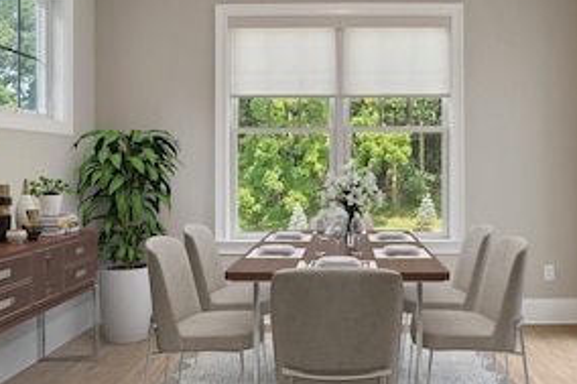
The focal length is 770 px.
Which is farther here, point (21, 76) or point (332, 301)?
point (21, 76)

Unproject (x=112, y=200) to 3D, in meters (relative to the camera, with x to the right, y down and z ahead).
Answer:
(-1.26, 0.06, 5.67)

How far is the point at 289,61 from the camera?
605 centimetres

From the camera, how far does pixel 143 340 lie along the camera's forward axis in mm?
5588

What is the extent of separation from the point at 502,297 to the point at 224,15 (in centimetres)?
348

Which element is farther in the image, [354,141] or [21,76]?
[354,141]

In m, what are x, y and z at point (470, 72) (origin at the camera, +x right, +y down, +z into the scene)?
(1.42, -0.93, 5.90)

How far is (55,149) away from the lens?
541 cm

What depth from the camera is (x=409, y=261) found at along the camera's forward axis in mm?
3570

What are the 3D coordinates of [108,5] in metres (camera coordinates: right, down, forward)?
(-1.40, -1.47, 6.12)

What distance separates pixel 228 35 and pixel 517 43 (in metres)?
2.25

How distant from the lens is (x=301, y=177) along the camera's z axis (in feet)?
20.1

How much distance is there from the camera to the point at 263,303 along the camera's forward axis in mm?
4061

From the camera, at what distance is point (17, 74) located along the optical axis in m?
5.03

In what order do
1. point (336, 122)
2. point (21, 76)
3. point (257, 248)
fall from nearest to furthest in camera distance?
point (257, 248), point (21, 76), point (336, 122)

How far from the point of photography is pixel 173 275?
3725mm

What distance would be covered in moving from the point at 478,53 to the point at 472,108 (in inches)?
16.9

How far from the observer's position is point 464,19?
19.3 feet

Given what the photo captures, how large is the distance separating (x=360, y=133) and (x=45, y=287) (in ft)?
9.33

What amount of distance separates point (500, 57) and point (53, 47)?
331 centimetres

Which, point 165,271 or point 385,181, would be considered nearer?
point 165,271

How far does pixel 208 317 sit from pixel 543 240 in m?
3.18

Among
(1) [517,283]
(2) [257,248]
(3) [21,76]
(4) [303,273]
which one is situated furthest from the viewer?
(3) [21,76]
